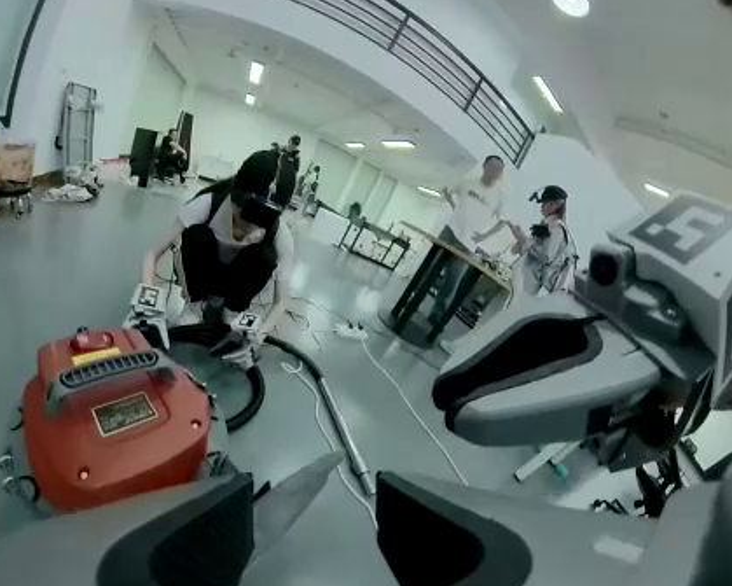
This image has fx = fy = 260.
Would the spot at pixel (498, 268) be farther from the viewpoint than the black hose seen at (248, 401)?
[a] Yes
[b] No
a
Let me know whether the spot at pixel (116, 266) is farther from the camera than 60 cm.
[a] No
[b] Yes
b
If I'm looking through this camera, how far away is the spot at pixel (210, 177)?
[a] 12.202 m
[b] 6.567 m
b
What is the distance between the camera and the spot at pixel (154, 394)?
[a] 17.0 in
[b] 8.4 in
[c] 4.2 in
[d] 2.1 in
b
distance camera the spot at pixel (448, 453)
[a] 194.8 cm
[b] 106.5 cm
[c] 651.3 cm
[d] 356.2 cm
b
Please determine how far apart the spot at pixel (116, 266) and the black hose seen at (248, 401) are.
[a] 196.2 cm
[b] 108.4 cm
b
